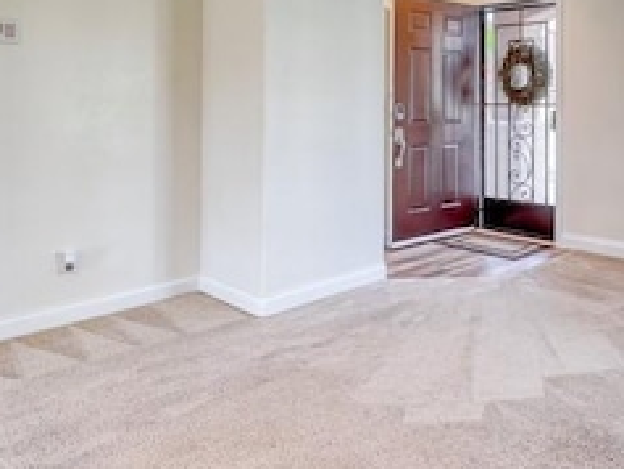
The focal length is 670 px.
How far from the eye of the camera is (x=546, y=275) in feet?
15.0

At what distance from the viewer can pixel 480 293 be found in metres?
4.32

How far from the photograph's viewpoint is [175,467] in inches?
105

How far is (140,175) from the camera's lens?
4489 millimetres

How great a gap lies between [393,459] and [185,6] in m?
3.14

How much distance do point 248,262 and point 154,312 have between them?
1.96ft

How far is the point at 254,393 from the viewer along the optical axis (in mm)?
3193

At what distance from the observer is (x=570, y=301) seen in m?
4.00

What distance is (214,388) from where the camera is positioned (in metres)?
3.29

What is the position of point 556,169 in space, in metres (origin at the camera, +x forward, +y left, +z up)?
(5.30, -2.06, 0.52)

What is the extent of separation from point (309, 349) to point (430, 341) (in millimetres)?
610

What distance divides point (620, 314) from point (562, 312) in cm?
34

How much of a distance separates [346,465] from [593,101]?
361 centimetres

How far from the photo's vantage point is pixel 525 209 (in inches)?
232

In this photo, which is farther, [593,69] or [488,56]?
[488,56]

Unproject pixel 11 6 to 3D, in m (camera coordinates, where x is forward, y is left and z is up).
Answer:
(3.90, 1.48, 1.22)

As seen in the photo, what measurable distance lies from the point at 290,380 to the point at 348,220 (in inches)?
58.6

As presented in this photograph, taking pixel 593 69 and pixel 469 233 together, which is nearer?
pixel 593 69

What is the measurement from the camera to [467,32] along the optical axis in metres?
5.86

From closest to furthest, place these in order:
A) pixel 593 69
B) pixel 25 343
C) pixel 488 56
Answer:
1. pixel 25 343
2. pixel 593 69
3. pixel 488 56

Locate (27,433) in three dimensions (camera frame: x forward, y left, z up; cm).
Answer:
(308, 97, -70)

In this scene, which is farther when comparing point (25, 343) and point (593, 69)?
point (593, 69)

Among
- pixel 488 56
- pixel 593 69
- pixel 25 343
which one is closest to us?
pixel 25 343
